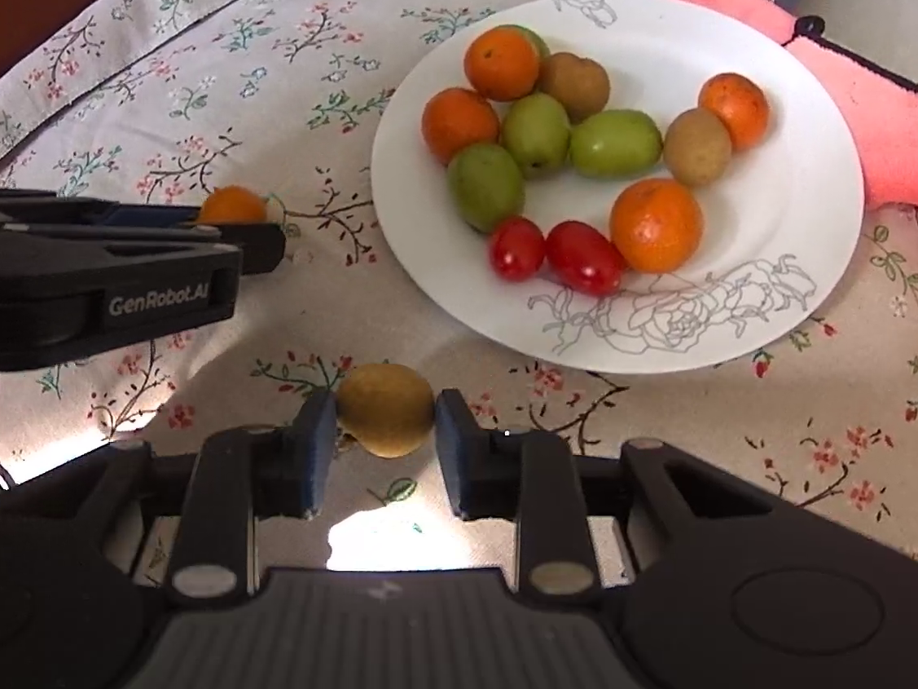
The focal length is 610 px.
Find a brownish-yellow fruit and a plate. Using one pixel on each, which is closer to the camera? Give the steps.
Brownish-yellow fruit: at (387, 404), depth ≈ 13.3 cm
Plate: at (788, 234), depth ≈ 18.4 cm
Compare the depths: 13.3 < 18.4
Closer to the camera: brownish-yellow fruit
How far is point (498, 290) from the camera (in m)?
0.203
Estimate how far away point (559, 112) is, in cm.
22.1
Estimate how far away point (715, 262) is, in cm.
19.2
